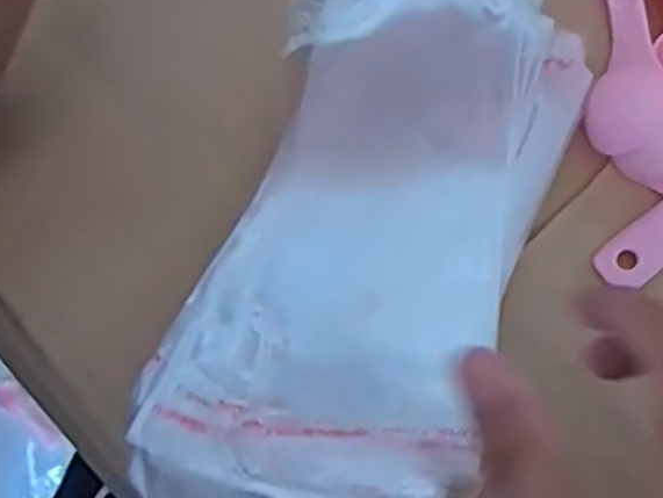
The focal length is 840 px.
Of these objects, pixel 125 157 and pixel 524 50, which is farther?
pixel 125 157

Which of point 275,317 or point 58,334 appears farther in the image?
point 58,334

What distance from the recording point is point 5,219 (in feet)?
1.070

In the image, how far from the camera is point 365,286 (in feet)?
0.902

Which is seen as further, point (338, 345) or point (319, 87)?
point (319, 87)

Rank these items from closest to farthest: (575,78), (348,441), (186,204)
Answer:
(348,441)
(575,78)
(186,204)

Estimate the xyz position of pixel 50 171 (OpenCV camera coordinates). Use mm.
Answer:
(-101, -29, 332)

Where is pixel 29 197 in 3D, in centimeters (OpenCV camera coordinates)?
(-10.7, -1.9, 32.8)

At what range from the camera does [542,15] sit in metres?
0.294

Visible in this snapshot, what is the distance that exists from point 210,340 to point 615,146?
0.155 m

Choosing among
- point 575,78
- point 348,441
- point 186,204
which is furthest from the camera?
point 186,204

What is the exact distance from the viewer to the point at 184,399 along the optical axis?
0.263 meters

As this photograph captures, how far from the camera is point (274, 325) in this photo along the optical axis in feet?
0.888

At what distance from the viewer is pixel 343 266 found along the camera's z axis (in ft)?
0.911

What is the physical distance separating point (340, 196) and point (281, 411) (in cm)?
7.6

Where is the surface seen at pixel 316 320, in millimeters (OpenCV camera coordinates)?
(-4, 23, 270)

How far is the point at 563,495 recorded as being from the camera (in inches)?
7.36

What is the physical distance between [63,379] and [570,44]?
0.209 meters

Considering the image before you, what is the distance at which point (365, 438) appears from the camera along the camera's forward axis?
0.823 feet

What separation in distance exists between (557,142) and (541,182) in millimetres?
16

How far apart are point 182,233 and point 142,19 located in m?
0.099

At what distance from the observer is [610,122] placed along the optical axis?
292 mm

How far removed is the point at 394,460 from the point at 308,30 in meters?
0.159
